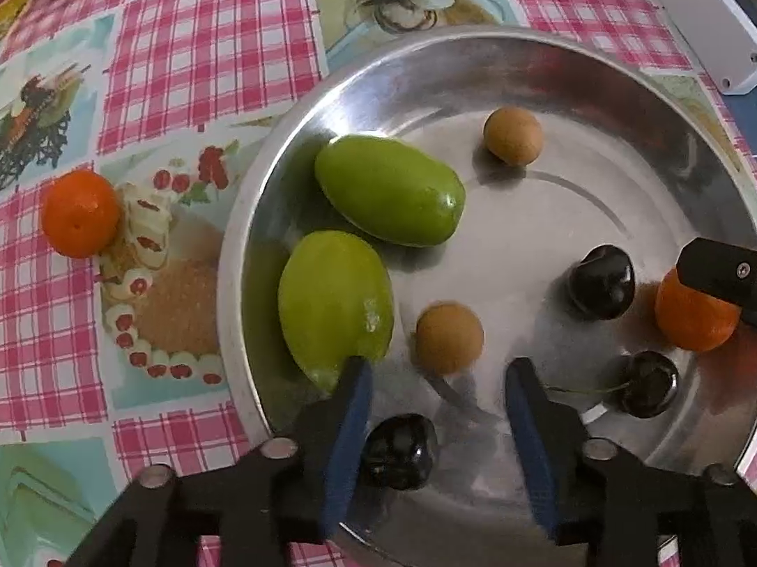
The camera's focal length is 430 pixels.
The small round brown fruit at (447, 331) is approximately 0.9 inches in width.
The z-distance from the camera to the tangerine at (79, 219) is 4.8 inches.
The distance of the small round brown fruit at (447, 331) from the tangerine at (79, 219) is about 5.8 inches.
